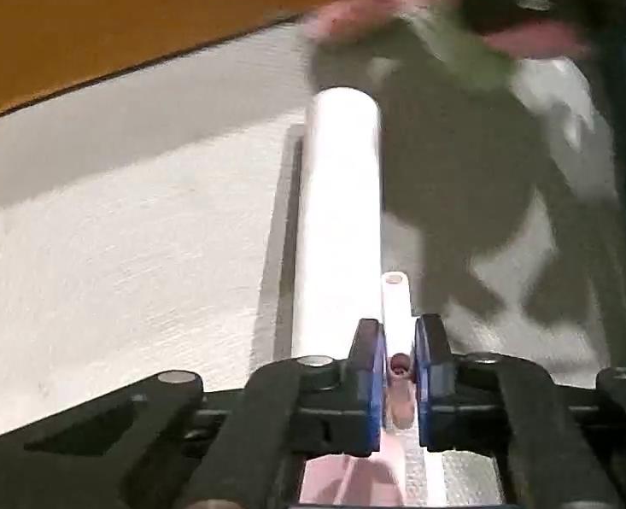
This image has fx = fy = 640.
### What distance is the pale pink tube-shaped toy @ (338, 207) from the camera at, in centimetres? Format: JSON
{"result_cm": 18.6}

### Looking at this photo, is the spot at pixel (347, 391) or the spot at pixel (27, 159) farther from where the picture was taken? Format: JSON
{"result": "spot at pixel (27, 159)"}

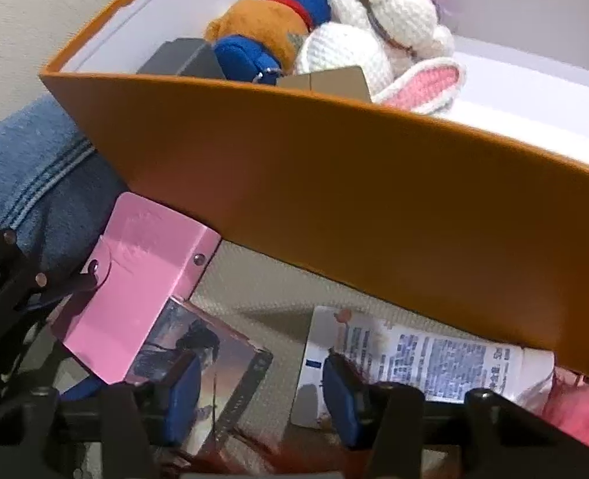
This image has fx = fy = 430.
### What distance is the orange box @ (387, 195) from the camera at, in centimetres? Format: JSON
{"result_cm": 13.0}

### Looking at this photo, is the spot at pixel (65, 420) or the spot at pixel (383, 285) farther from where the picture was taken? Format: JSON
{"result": "spot at pixel (383, 285)"}

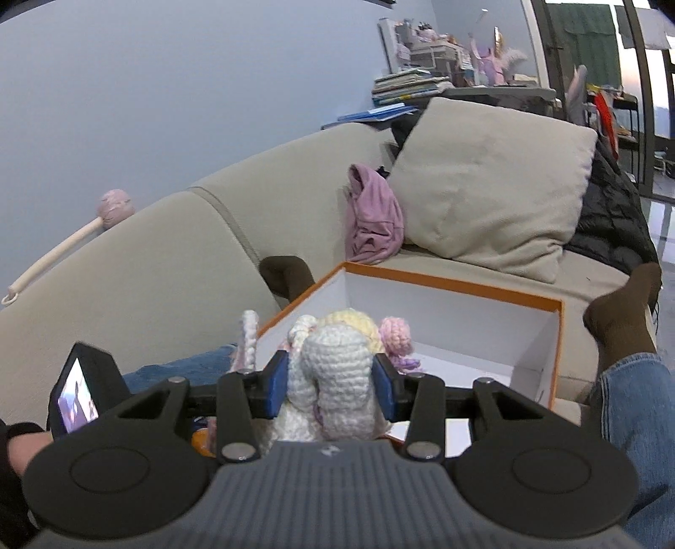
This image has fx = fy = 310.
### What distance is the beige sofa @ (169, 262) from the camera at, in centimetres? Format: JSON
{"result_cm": 45.9}

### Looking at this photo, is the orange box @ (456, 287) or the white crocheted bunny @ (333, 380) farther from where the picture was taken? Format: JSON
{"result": "orange box"}

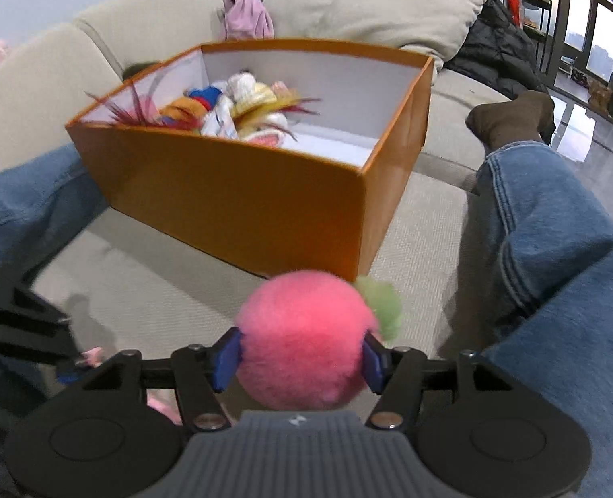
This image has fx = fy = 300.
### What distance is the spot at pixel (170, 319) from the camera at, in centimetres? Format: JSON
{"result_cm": 21.8}

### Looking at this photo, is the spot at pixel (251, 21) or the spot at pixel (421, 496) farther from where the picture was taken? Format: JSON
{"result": "spot at pixel (251, 21)"}

